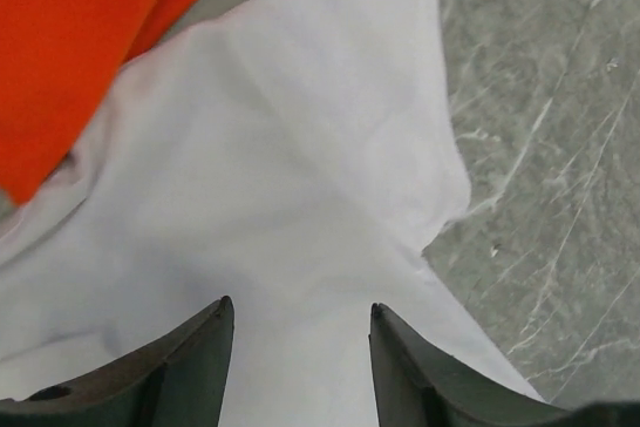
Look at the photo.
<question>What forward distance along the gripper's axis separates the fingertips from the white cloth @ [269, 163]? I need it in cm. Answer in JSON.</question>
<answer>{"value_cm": 11.3}</answer>
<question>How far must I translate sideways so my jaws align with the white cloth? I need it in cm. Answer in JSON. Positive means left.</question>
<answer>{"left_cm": 2.2}</answer>
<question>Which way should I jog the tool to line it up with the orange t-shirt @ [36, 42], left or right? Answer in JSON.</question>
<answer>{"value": "left"}</answer>
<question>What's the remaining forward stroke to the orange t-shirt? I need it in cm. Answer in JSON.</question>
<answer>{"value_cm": 7.2}</answer>
